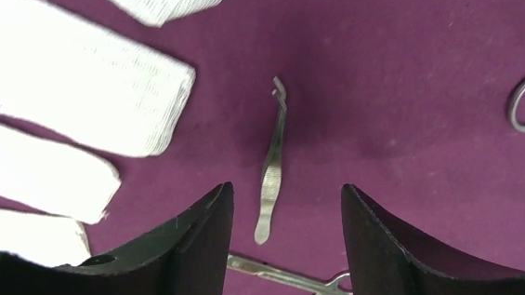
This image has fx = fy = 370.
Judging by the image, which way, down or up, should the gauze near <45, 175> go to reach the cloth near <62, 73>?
Up.
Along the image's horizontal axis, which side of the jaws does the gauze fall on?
Left.
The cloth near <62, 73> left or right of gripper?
Left.
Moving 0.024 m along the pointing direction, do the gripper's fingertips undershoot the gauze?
No.
